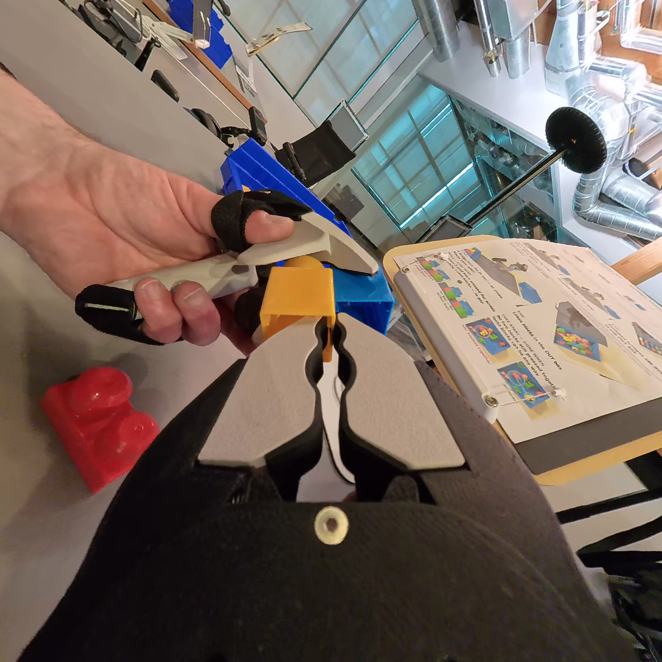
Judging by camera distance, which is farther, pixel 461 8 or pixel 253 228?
pixel 461 8

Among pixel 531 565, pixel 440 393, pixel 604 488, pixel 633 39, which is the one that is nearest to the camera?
pixel 531 565

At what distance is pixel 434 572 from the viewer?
0.147 feet

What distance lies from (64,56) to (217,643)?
65.3 centimetres

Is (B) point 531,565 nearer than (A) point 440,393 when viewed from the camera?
Yes

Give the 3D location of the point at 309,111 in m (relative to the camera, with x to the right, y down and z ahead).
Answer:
(-0.353, -3.650, 4.627)

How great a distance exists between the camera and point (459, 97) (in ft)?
12.31

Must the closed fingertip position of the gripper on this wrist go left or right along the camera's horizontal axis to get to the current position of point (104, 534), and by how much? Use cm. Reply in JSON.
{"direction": "left", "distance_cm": 4.3}

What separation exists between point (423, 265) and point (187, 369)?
1.091ft

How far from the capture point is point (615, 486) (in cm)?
302.3

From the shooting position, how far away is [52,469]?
5.92 inches

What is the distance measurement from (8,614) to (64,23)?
0.74m

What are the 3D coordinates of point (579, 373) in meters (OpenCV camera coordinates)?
(0.273, 0.047, 0.305)

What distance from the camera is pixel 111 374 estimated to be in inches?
6.39

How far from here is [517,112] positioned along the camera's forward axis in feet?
10.03

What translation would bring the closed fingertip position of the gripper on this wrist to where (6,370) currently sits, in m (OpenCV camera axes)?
(-0.187, 0.030, 0.014)

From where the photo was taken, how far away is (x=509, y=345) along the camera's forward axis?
0.32 meters

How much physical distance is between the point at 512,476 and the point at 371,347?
5.5 cm

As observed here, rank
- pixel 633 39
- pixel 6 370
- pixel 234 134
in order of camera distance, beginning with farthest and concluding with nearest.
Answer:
pixel 633 39
pixel 234 134
pixel 6 370

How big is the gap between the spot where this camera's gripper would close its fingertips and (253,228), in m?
0.07

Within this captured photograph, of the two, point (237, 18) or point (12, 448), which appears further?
point (237, 18)

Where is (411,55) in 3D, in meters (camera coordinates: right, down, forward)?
(1.247, -4.247, 4.284)

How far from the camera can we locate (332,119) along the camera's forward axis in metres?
1.74

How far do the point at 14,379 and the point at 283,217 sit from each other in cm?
18.0

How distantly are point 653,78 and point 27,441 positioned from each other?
4.17 m

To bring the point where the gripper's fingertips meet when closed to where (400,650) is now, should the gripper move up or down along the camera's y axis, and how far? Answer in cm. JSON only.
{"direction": "down", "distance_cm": 5.1}

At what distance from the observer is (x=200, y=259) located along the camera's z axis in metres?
0.19
